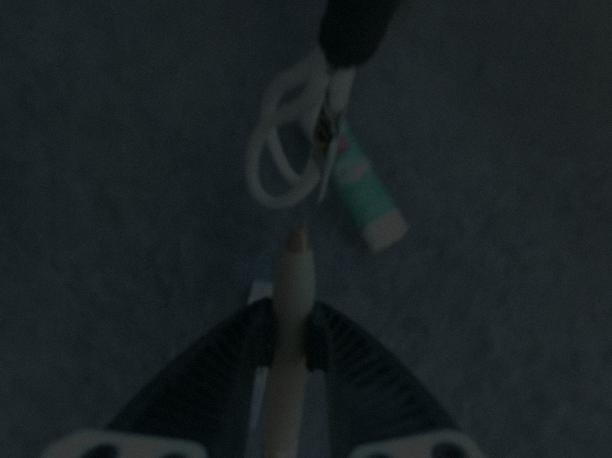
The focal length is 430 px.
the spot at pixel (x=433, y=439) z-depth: 8 centimeters
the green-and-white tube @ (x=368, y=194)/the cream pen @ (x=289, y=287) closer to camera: The cream pen
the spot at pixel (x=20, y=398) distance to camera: 18 centimeters
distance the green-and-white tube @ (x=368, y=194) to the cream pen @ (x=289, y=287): 11 centimeters
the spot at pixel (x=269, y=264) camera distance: 21 centimeters
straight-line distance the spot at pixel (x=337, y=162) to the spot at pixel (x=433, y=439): 16 centimeters
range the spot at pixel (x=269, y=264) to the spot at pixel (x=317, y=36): 14 centimeters
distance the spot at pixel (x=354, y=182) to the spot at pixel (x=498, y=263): 9 centimeters
